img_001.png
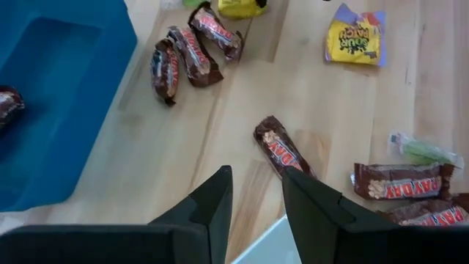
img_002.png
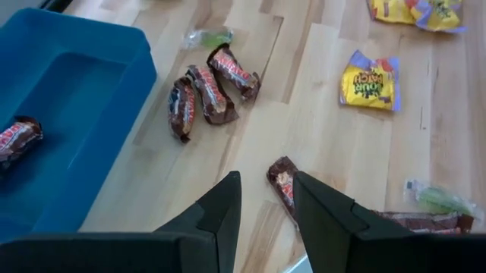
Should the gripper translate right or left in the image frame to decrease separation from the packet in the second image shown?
right
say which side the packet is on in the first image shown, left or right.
right
